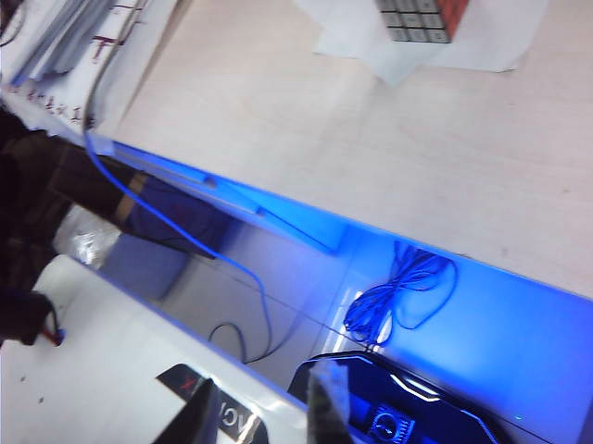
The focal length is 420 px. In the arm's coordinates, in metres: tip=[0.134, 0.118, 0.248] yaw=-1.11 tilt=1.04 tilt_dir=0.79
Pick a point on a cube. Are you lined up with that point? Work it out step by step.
Cube: pixel (412, 20)
Spot straight below the gripper: (529, 406)
Gap right in the image ≈ 0.006 m, after correcting for the viewing angle (in raw pixels, the point is left of the landing spot)
Gap up in the image ≈ 0.300 m
Image right, in the arm's axes = (cos(yaw), sin(yaw)) = (cos(-1.11), sin(-1.11)) = (0.445, -0.896)
Image up, in the arm's axes = (-sin(yaw), cos(yaw)) = (0.896, 0.445)
Move = gap right · image right + gap up · image up = 0.006 · (0.445, -0.896) + 0.300 · (0.896, 0.445) = (0.271, 0.128) m
Target = tip + move = (0.134, 0.118) + (0.271, 0.128) = (0.405, 0.246) m
Length of the move = √(0.271² + 0.128²) = 0.300 m
Lined up (within 0.02 m)? 0.300 ≥ 0.02, so no
